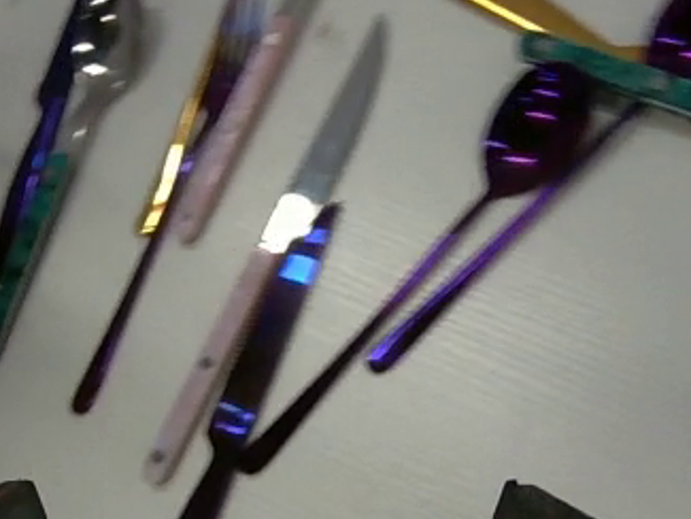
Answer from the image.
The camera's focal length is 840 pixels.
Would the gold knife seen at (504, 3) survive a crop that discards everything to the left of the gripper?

yes

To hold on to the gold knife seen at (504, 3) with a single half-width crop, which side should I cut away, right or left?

left

